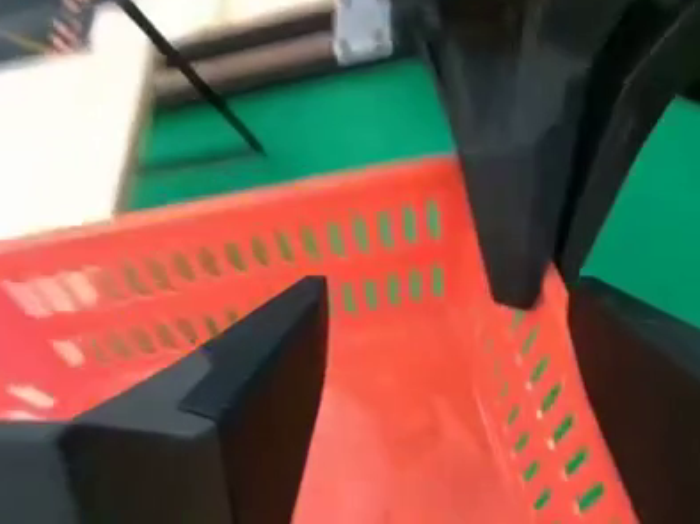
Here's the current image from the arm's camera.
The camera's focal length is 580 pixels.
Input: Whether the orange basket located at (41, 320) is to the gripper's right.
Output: No
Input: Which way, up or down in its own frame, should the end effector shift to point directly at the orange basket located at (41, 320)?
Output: It's down in the gripper's frame.
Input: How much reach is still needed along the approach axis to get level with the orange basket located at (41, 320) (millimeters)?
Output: About 64mm, forward only.
